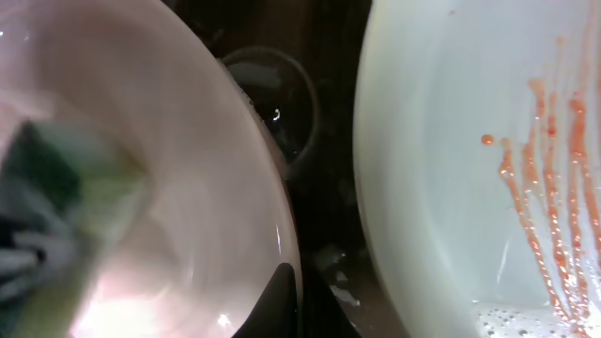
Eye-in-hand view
Of the tray floor near 329,263 and the point at 531,112, which has the smaller depth? Reply in plain English. -> Pretty sure it's the point at 531,112.
the depth at the point at 412,194? Reply in plain English. -> About 8.5 cm from the camera.
The point at 148,28 closer than 20 cm to the lens? Reply YES or NO. -> YES.
Would the point at 296,217 be more than 20 cm from the camera in this shot? Reply YES or NO. -> NO.
I'm wondering how far the tray floor near 329,263 is from the point at 140,280. Reply in plain English. -> About 7.4 cm apart.
What's the camera depth reading for the point at 37,21? Reply in plain English. -> Maybe 10.9 cm.
How far apart, point to point, are the point at 37,21 and the point at 276,243? Reply in plain English. -> Approximately 11.7 cm.
